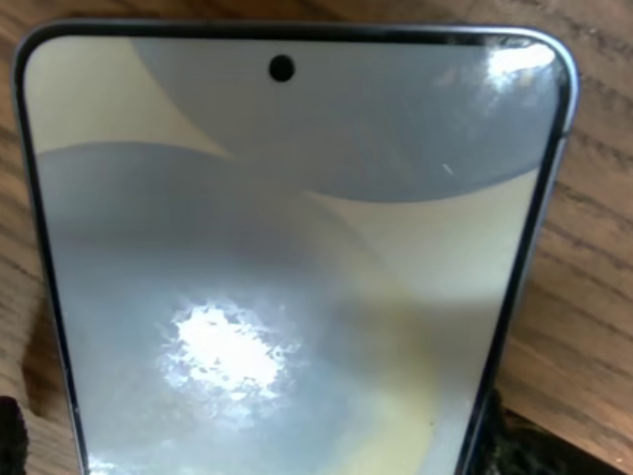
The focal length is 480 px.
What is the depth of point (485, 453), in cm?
9.1
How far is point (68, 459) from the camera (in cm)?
10.9
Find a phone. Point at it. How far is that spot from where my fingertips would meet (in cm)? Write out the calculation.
Where the fingertips would meet: pixel (248, 426), depth ≈ 9.5 cm
Phone: pixel (292, 170), depth ≈ 7.2 cm
Forward = object depth - fingertip depth = 7.2 - 9.5 = -2.3 cm
Right of the fingertips ≈ 0.7 cm
Down from the fingertips ≈ -4.7 cm
Straight-line distance = sqrt(forward^2 + right^2 + down^2) = sqrt((-2.3)^2 + 0.7^2 + (-4.7)^2) = 5.3 cm
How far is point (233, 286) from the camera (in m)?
0.08
